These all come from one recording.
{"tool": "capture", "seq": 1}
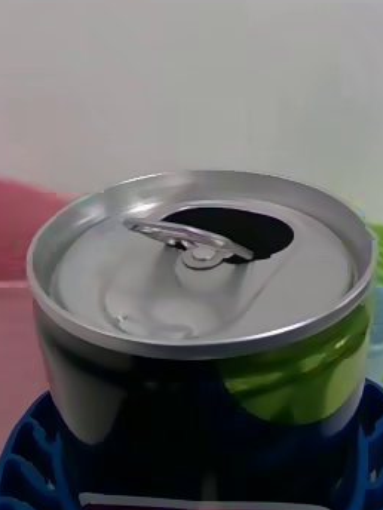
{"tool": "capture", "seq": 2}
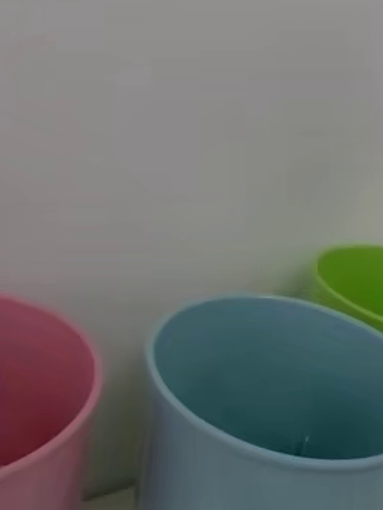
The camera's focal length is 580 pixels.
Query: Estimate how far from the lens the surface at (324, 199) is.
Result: ~50.2 cm.
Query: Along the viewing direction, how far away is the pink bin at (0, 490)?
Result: ~24.8 cm.
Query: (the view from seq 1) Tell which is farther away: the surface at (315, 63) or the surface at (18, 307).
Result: The surface at (315, 63).
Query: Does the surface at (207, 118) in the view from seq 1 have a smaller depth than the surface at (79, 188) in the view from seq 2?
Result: No.
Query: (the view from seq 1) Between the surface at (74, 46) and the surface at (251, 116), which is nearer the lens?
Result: The surface at (74, 46).
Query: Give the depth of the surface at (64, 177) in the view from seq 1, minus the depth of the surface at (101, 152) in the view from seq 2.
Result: 5.9 cm.
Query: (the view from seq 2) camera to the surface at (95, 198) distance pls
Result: ~40.2 cm.
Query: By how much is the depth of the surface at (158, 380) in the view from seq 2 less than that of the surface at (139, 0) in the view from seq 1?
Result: 10.0 cm.
